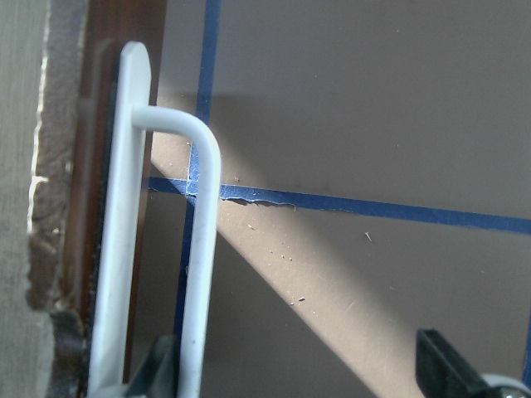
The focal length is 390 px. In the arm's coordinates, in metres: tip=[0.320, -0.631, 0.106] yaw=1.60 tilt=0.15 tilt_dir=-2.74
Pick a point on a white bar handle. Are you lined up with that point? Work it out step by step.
White bar handle: pixel (135, 118)
Where the gripper would land: (295, 290)
Error right in the image ≈ -0.047 m
Error up in the image ≈ 0.081 m
Image right, in the arm's axes = (cos(yaw), sin(yaw)) = (cos(1.60), sin(1.60)) = (-0.029, 1.000)
Image up, in the arm's axes = (-sin(yaw), cos(yaw)) = (-1.000, -0.029)
Move = error right × image right + error up × image up = -0.047 × (-0.029, 1.000) + 0.081 × (-1.000, -0.029) = (-0.080, -0.049) m
New position = tip + move = (0.320, -0.631) + (-0.080, -0.049) = (0.240, -0.680) m
Distance to move = √((-0.080)² + (-0.049)²) = 0.094 m
Lined up (within 0.02 m)? 0.094 ≥ 0.02, so no
